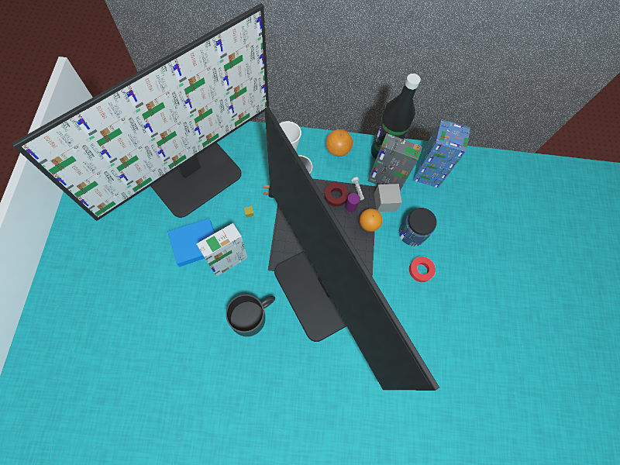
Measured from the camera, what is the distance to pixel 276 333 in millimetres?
1004

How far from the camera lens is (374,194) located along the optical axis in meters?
1.148

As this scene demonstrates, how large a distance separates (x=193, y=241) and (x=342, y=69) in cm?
80.6

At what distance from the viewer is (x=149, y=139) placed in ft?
2.933

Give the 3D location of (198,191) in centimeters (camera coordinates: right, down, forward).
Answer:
(-30.1, -11.2, 111.6)

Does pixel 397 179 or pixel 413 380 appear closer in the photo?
pixel 413 380

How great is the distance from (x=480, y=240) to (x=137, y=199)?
0.936 meters

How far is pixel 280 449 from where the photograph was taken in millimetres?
916

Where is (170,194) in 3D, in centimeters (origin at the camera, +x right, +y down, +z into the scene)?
(-37.6, -10.3, 110.8)

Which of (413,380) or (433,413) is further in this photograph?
(433,413)

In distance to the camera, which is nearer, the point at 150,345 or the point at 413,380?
the point at 413,380

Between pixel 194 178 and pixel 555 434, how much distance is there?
1095mm

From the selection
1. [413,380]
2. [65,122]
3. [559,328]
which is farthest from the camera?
[559,328]

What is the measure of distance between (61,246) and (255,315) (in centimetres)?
52.8

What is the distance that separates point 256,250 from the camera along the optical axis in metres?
1.076

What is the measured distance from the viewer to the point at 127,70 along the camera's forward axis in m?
2.364

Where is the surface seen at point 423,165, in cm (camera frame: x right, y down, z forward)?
(30.2, -17.8, 109.7)

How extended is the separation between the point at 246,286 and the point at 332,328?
0.239m

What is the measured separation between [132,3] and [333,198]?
2.810 feet

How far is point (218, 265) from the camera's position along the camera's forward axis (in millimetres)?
987

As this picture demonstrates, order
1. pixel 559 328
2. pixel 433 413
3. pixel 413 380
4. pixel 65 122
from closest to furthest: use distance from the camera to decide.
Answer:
pixel 413 380 → pixel 65 122 → pixel 433 413 → pixel 559 328

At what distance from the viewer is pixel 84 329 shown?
3.220 ft

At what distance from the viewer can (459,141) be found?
1.003 m
